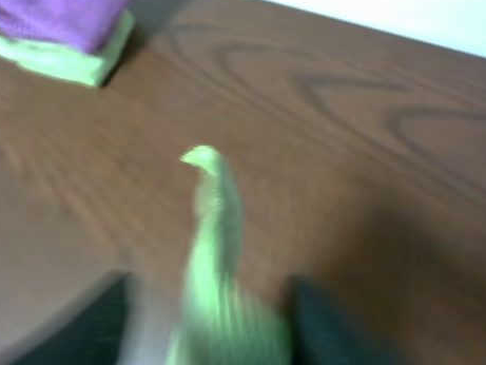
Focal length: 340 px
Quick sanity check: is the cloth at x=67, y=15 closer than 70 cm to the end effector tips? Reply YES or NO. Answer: YES
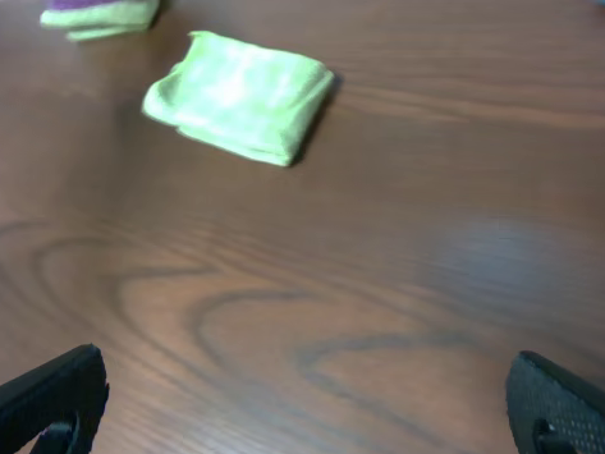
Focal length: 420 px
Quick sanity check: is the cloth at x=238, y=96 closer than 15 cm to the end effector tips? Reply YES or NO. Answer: NO
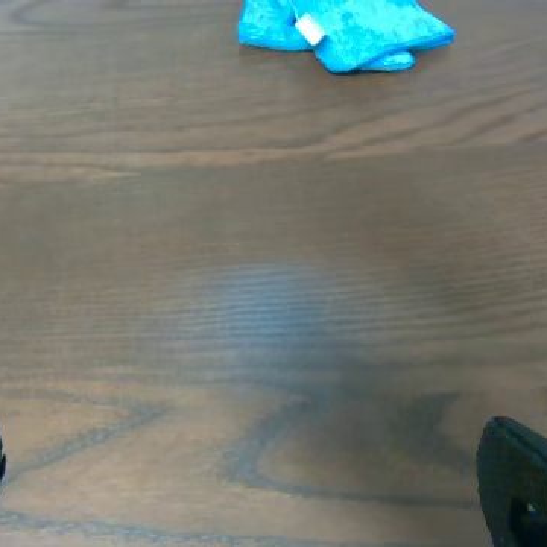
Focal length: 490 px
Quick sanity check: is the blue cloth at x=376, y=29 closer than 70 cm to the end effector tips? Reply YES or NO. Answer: YES
